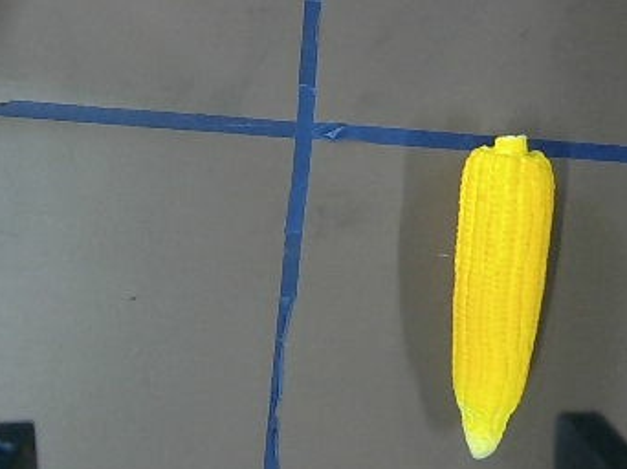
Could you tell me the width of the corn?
4.5 cm.
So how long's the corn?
18.5 cm.
